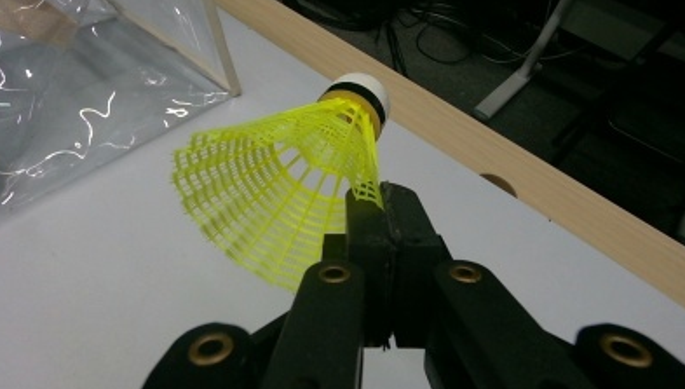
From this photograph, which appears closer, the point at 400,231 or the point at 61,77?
the point at 400,231

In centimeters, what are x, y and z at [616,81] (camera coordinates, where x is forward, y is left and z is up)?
(85.8, -63.1, 26.1)

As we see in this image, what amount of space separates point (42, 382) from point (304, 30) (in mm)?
458

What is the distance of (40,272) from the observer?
263 millimetres

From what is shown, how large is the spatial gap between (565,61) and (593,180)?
0.70 m

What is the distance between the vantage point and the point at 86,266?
0.884 ft

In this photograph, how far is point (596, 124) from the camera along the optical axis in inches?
34.09

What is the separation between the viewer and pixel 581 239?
354 millimetres

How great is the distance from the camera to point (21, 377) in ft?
0.74

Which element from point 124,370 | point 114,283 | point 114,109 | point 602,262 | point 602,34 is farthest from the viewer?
point 602,34

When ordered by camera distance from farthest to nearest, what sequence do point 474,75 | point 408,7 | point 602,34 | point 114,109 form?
point 408,7
point 474,75
point 602,34
point 114,109

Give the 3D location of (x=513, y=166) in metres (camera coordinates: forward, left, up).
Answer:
(0.403, -0.183, 0.030)

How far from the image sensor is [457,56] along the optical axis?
63.99 inches

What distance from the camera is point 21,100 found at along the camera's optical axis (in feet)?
1.11

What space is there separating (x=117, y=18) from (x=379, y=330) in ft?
1.68

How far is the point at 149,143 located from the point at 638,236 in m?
0.47

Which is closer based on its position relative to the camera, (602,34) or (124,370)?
(124,370)

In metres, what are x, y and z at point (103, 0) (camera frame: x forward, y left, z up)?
(0.435, 0.276, 0.224)

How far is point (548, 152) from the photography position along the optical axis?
134.2cm

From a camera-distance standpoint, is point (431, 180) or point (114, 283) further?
point (431, 180)

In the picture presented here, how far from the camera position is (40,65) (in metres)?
0.34

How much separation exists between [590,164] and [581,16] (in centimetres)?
51.7

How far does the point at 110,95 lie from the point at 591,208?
491mm
